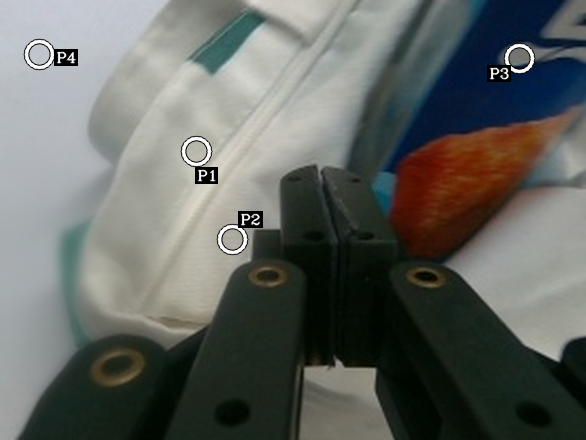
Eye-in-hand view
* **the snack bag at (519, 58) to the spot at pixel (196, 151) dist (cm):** 9
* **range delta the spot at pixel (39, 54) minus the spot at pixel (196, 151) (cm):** 11
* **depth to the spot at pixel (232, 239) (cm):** 14
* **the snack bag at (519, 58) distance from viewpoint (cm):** 12
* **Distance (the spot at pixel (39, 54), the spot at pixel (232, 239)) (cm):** 20
